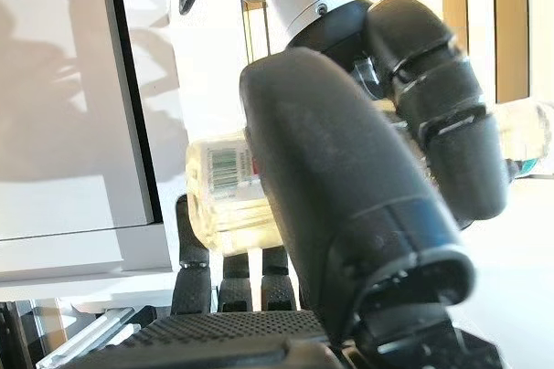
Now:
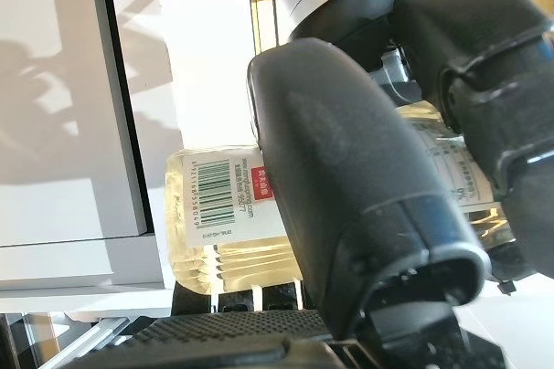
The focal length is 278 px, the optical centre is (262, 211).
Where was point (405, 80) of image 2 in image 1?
[376, 82]
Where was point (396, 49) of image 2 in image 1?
[367, 59]
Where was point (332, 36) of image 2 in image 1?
[314, 50]
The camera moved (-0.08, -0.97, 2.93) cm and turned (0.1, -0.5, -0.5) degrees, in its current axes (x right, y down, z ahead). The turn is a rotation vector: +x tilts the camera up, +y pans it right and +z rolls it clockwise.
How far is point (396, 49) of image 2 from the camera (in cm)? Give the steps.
Same point in image 1: (367, 59)
Lens distortion: small
With the camera's turn undone = (367, 59) rotated by (-0.1, 0.5, 0.5) degrees = (371, 60)
Disparity in x = 371 − 396 = -25 px
Pixels from centre = 371 − 262 = 109 px
Depth = (focal length × move right − pixels from centre × move ahead) / disparity = (278 × (-0.08) − 109 × 2.93) / (-25) = (-22.24 − 319.37) / (-25) = -341.61 / (-25) = 13.7 cm
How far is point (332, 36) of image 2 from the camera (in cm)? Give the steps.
Same point in image 1: (314, 50)
Lens distortion: small
With the camera's turn undone = (314, 50) rotated by (-0.1, 0.5, 0.5) degrees = (318, 51)
Disparity in y = 51 − 36 = 15 px
Pixels from centre = 51 − 211 = -160 px
Depth = (focal length × move down − pixels from centre × move ahead) / disparity = (278 × (-0.97) − (-160) × 2.93) / 15 = (-269.66 − (-468.8)) / 15 = 199.14 / 15 = 13.3 cm
